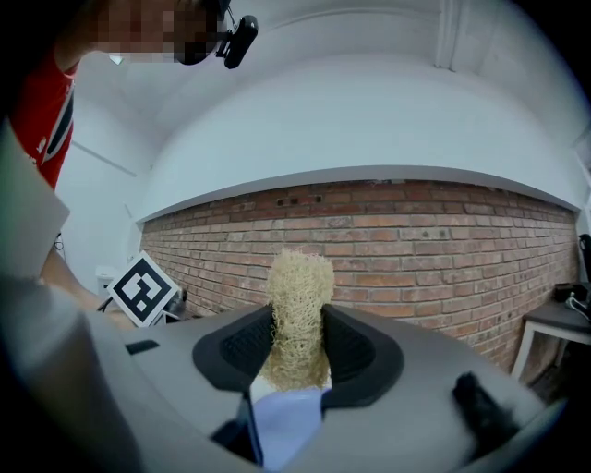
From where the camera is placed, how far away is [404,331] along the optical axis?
54mm

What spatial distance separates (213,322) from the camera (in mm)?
65

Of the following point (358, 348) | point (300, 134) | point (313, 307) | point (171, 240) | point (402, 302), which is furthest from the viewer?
point (171, 240)

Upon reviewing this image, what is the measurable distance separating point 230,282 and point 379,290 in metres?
0.71

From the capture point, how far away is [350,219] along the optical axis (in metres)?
0.56

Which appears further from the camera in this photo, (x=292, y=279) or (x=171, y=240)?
(x=171, y=240)

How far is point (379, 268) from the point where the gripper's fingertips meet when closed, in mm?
499

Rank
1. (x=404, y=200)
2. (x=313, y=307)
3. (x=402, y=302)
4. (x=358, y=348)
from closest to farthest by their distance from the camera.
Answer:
(x=358, y=348) < (x=313, y=307) < (x=402, y=302) < (x=404, y=200)

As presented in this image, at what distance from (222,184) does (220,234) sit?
0.30m

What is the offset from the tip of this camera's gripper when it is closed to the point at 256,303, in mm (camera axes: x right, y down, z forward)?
(-189, 264, 505)

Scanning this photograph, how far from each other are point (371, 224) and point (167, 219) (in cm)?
172.8

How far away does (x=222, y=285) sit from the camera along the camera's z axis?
698 mm

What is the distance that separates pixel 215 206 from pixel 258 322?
3.200 feet

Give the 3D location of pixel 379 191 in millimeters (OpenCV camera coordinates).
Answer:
(355, -197, 542)

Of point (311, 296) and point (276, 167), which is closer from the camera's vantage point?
point (311, 296)

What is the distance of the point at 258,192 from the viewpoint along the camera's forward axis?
2.465 ft

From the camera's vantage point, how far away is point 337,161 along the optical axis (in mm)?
486

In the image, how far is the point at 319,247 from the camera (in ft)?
1.90

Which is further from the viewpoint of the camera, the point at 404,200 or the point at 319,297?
the point at 404,200

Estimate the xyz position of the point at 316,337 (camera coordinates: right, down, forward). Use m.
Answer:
(0.014, 0.077, 0.093)

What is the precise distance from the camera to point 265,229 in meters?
0.68

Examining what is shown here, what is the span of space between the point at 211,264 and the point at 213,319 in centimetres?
83.8

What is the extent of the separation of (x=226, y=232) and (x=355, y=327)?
839 millimetres

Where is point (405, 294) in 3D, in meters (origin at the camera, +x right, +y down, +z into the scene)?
(0.409, 0.217, 0.428)

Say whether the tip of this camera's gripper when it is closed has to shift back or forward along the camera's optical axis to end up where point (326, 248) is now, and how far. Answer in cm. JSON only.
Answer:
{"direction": "forward", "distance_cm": 46.1}

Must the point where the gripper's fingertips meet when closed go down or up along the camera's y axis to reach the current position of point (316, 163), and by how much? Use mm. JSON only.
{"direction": "up", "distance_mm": 341}

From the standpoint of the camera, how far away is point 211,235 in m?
0.81
